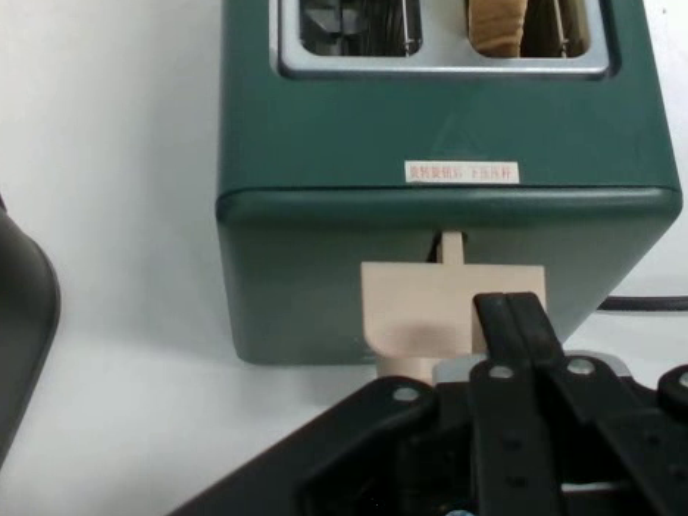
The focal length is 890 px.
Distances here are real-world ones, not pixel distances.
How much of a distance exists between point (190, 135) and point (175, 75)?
0.111 ft

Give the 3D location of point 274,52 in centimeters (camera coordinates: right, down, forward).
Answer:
(-1.9, -5.6, 24.1)

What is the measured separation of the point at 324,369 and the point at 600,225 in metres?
0.161

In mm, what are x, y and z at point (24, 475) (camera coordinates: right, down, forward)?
(-123, 84, 349)

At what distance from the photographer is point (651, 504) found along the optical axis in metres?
0.106

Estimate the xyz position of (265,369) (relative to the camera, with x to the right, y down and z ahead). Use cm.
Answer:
(-3.2, 4.6, 36.8)

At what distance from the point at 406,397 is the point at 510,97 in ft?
0.399

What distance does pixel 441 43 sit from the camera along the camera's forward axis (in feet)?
0.804

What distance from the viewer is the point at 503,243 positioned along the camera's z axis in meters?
0.245

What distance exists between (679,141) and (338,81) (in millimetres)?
243

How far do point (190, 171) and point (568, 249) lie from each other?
0.670 feet

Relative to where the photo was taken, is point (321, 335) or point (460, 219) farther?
point (321, 335)

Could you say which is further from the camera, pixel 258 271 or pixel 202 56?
pixel 202 56

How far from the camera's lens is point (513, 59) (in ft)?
0.800

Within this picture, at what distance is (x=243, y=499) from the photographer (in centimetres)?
11.8

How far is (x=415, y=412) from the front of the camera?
0.140 m

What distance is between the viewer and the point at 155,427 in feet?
1.175

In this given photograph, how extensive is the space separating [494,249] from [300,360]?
133 millimetres

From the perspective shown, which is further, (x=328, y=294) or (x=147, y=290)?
(x=147, y=290)

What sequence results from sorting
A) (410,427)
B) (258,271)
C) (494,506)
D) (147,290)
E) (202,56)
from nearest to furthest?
1. (494,506)
2. (410,427)
3. (258,271)
4. (147,290)
5. (202,56)

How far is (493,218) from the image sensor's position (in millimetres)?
232

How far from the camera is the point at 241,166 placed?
8.99 inches

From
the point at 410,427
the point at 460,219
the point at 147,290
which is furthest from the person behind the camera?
the point at 147,290
